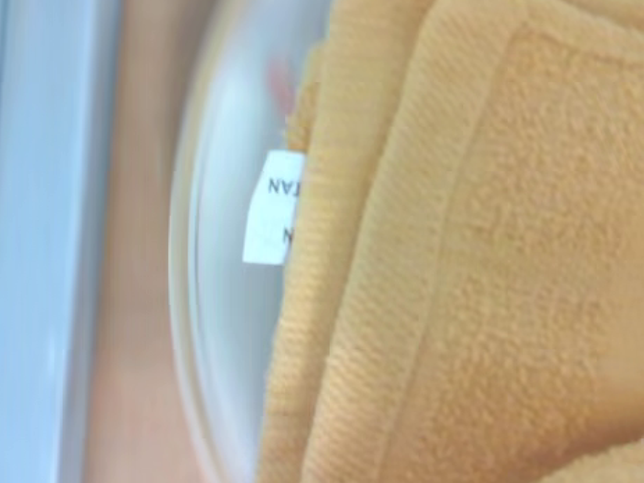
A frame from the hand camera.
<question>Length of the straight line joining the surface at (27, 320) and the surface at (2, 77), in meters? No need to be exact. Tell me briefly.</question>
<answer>Roughly 0.06 m in a straight line.</answer>
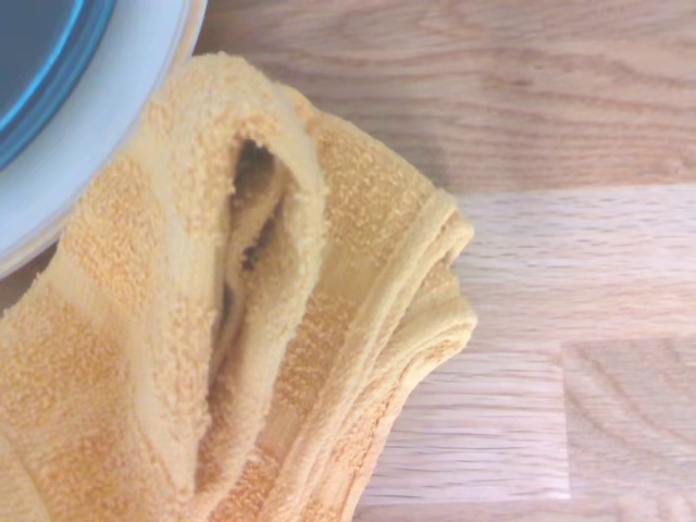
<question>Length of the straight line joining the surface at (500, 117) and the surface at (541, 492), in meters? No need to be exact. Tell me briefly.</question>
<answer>Roughly 0.12 m in a straight line.</answer>
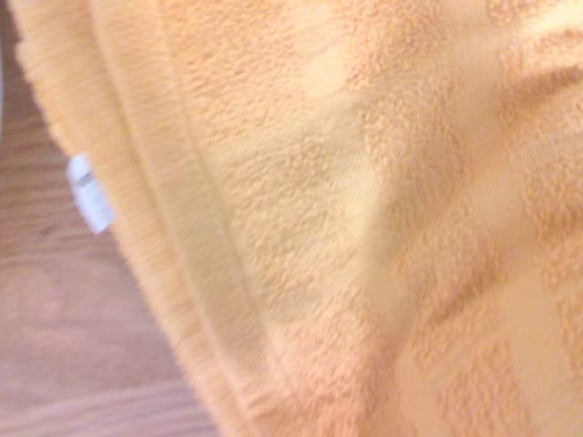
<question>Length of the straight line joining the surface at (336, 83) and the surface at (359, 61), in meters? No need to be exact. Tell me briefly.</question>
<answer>Roughly 0.01 m in a straight line.</answer>
